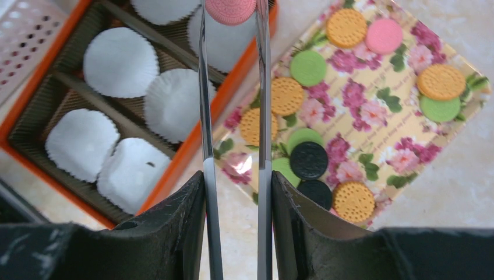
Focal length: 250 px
Horizontally in the image, is the flowered tray located at (383, 140) on the left or the right of the white basket located at (31, 17)?
[A] right
[B] left
A
Someone wants to drag the pink cookie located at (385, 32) to the white basket located at (31, 17). Do they drag it right or left in the picture?
[A] right
[B] left
B
To get the flowered tray located at (383, 140) onto the white basket located at (31, 17), is the required image direction down or up?
[A] down
[B] up
B
To reach the pink cookie in this image, which way should the flowered tray located at (383, 140) go vertically?
[A] down
[B] up
B
Is the pink cookie more than 100 millimeters wide from edge to edge?
[A] No
[B] Yes
A
